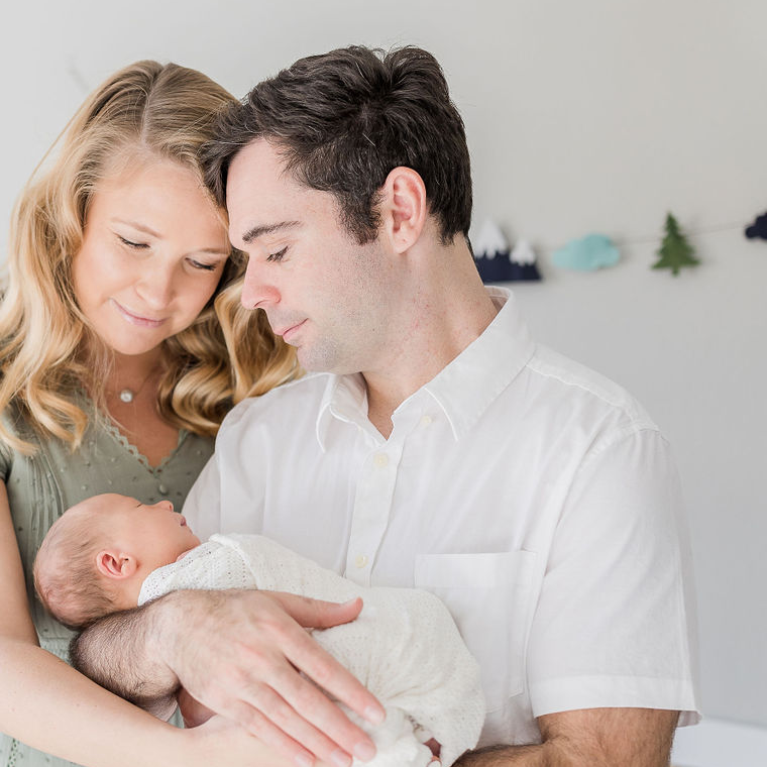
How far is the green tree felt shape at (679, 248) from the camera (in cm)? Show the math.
Edges: (671, 213), (671, 275)
True size ≈ 9.9 cm
Size in the image = 275 − 213 = 62 px
Focal length ≈ 1230 px
Distance from the camera = focal length × true size ÷ size in the image = 1230 × 9.9 ÷ 62 = 196.4 cm
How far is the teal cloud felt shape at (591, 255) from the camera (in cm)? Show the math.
Edges: (551, 262), (620, 247)
True size ≈ 11.6 cm
Size in the image = √((620 − 551)² + (262 − 247)²) = 71 px
Distance from the camera = focal length × true size ÷ size in the image = 1230 × 11.6 ÷ 71 = 201.0 cm
